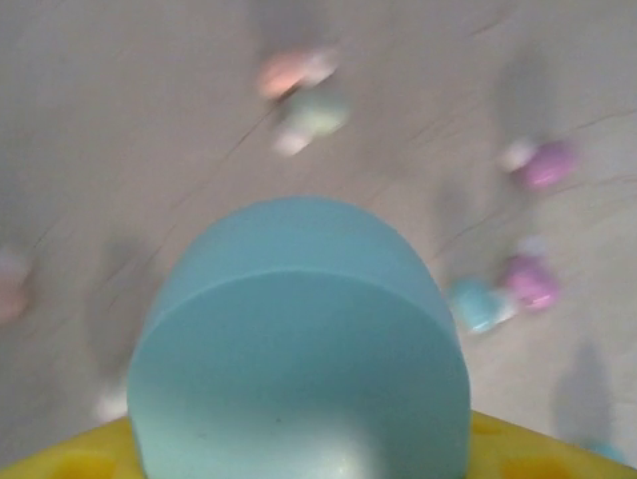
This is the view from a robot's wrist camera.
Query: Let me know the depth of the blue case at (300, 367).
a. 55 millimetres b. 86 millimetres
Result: a
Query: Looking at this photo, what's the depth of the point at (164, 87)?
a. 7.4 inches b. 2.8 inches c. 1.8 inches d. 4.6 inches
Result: a
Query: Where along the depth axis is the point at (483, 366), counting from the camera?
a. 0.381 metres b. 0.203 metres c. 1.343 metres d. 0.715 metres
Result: b
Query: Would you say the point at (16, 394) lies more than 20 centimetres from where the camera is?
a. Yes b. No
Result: b
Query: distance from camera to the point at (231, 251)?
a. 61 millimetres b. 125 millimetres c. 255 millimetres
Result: a
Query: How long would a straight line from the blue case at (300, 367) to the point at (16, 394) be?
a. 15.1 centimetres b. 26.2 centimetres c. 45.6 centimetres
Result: a
